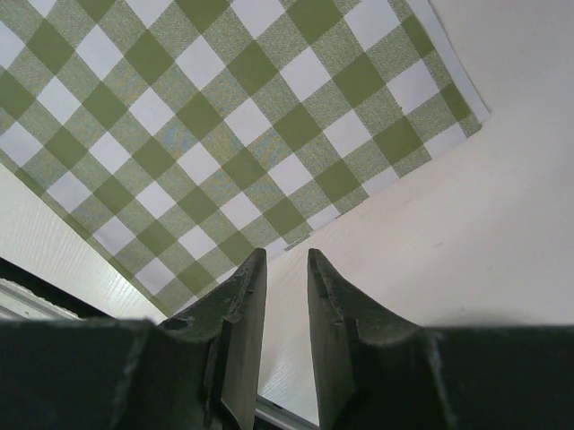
Which is farther away in this picture, the surface at column 324, row 210 or the surface at column 228, row 308? Format: JSON
=> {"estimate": "surface at column 324, row 210"}
Which is farther away in this picture, the surface at column 150, row 228 or the surface at column 546, row 184? Format: JSON
=> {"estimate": "surface at column 150, row 228"}
Which is farther away in this picture, the surface at column 446, row 33 or the surface at column 109, row 115? Format: JSON
=> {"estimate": "surface at column 109, row 115"}
Checking: how far is the surface at column 324, row 210 from the surface at column 546, row 184? (Unit: centimetres) Format: JSON
=> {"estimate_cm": 16}
